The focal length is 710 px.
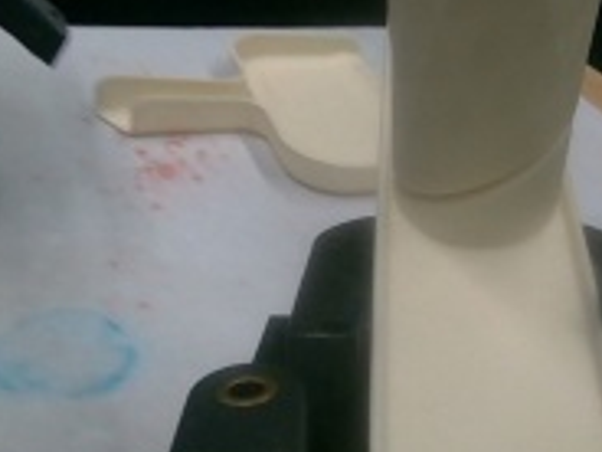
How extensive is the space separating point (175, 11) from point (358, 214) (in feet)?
1.346

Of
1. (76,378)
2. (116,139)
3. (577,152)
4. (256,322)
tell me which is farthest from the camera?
(577,152)

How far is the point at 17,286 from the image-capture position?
0.961 feet

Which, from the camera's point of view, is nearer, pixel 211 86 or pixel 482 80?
pixel 482 80

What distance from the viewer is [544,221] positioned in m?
0.092

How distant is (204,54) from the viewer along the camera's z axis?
49.2cm

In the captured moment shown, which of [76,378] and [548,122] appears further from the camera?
[76,378]

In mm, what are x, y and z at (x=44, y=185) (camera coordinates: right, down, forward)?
(-117, -18, 351)

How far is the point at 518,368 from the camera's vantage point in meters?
0.077

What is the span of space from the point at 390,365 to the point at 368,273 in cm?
1.5

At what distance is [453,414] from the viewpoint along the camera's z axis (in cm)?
7.5

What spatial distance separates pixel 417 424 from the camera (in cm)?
7.5

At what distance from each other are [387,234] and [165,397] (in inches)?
7.08

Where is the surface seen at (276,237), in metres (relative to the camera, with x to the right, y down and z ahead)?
(-0.010, 0.006, 0.337)

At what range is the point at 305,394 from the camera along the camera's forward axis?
0.071m

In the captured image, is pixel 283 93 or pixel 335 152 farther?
pixel 283 93

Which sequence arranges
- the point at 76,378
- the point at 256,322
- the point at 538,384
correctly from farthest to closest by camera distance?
the point at 256,322
the point at 76,378
the point at 538,384

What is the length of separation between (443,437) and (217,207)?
28.5 cm

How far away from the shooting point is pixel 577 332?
80 mm

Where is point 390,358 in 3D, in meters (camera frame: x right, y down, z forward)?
(0.011, 0.015, 0.081)

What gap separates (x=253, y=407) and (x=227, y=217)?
278 millimetres

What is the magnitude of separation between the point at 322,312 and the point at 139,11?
644 mm

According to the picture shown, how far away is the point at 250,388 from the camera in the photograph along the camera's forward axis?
7.4 cm
